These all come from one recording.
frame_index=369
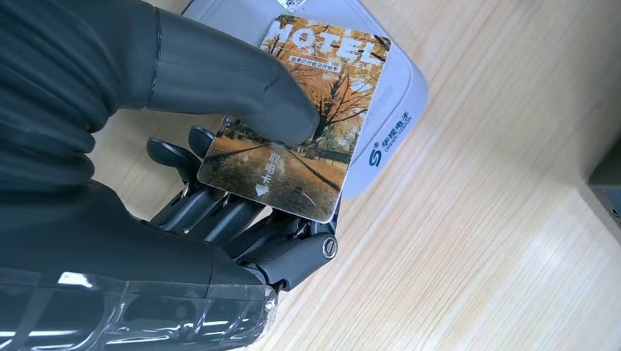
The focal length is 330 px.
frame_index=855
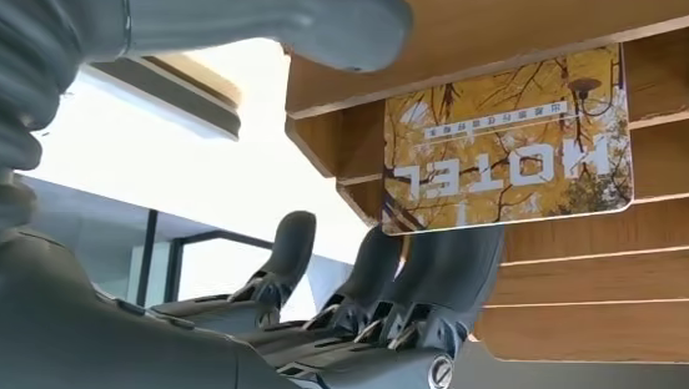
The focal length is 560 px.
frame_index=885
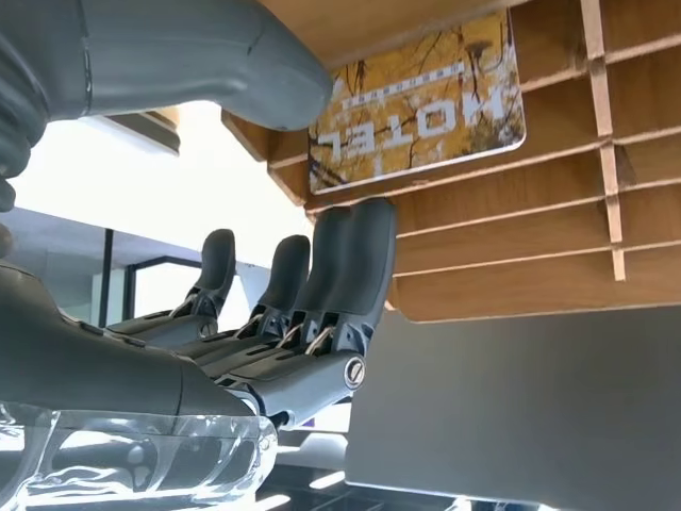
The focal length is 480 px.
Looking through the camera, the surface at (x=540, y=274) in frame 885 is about 21.0 cm away.
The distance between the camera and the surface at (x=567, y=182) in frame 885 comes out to 16.3 cm.
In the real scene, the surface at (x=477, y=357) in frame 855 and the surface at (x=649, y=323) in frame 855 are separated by 15.7 cm, point to point.
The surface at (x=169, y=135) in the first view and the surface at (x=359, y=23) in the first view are 13.9 cm apart.
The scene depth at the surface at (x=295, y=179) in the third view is 16.8 cm.
